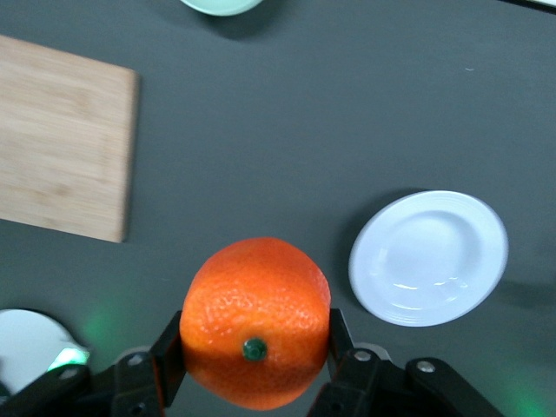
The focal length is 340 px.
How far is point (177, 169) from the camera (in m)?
0.462
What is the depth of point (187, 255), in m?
0.507
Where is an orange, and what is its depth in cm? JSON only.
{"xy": [255, 320], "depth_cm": 12.1}
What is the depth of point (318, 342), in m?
0.129
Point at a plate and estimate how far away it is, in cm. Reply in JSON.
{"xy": [428, 257], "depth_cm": 50.2}
